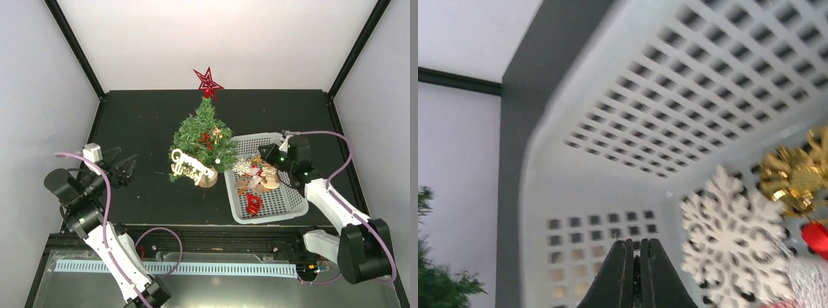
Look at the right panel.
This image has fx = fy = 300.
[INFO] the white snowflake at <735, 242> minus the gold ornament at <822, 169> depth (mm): 30
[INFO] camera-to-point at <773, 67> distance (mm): 132
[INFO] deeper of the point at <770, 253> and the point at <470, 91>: point at <470, 91>
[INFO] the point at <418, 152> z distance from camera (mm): 730
